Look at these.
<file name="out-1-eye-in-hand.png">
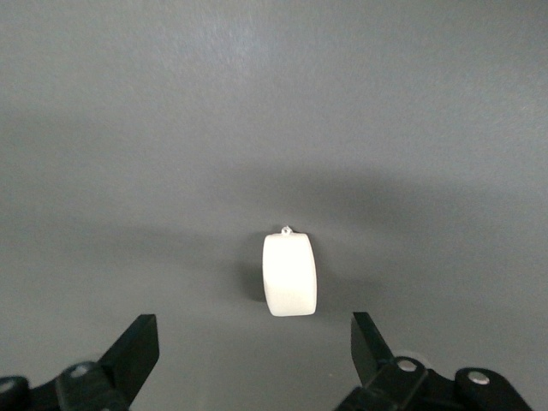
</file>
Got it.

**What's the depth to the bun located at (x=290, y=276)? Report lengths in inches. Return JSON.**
{"result_in": 9.1}

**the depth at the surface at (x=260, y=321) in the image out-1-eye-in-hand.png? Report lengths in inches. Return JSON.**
{"result_in": 11.2}

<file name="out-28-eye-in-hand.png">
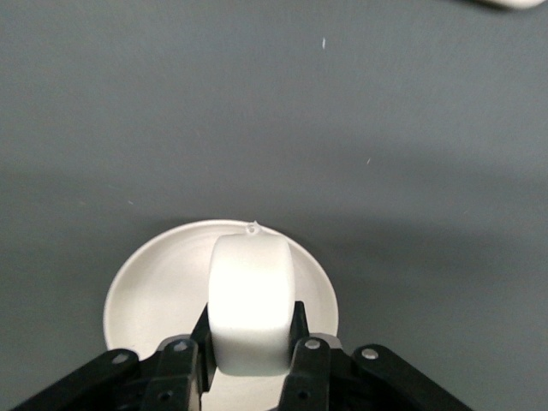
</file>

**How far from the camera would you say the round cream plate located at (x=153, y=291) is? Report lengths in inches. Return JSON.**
{"result_in": 11.9}

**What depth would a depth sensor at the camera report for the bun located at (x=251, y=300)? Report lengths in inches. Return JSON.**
{"result_in": 5.1}

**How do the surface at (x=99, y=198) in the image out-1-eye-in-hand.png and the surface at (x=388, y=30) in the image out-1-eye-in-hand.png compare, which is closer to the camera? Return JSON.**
{"result": "surface at (x=388, y=30) in the image out-1-eye-in-hand.png"}

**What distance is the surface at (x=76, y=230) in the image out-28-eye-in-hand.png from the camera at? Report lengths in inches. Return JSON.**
{"result_in": 11.2}

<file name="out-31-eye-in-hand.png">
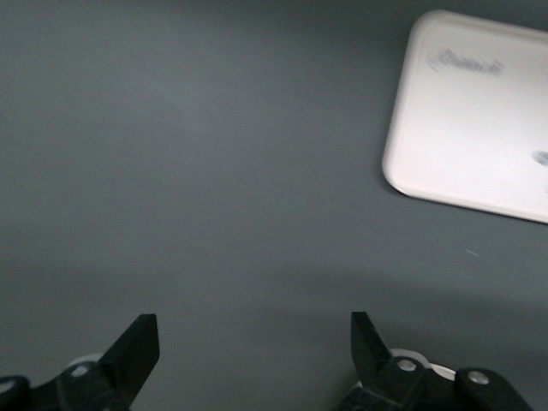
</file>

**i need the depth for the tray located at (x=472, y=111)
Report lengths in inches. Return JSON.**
{"result_in": 16.2}

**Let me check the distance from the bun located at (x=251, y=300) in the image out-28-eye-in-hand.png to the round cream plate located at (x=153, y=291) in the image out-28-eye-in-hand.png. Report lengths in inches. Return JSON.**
{"result_in": 8.0}

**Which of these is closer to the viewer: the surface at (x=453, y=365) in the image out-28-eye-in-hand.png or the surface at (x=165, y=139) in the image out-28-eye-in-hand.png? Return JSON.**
{"result": "surface at (x=165, y=139) in the image out-28-eye-in-hand.png"}

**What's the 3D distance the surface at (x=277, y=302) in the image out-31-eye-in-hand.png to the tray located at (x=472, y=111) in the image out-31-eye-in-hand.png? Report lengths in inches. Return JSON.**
{"result_in": 13.6}

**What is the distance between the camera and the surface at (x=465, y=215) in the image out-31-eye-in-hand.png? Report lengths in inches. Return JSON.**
{"result_in": 16.9}

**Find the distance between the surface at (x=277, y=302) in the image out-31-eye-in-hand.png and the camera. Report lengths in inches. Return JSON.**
{"result_in": 17.2}

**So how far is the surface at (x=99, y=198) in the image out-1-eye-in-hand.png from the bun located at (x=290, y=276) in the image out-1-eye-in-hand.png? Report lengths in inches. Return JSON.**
{"result_in": 6.3}

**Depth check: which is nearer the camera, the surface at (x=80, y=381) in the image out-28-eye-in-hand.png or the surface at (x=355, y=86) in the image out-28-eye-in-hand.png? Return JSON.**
{"result": "surface at (x=80, y=381) in the image out-28-eye-in-hand.png"}

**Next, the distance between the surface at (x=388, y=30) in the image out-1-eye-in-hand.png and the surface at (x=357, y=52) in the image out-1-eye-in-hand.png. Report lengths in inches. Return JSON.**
{"result_in": 0.9}

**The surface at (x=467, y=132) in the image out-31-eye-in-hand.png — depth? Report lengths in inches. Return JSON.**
{"result_in": 16.3}

